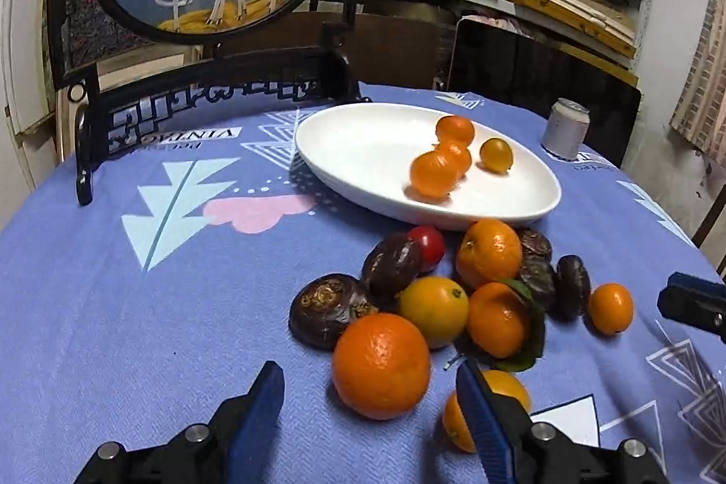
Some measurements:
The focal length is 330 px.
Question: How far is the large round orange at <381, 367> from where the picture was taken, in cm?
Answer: 12.4 cm

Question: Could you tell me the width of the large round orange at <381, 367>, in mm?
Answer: 41 mm

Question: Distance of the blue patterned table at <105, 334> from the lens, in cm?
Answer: 14.8 cm

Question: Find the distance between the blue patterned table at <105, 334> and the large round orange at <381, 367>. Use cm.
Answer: 16.2 cm

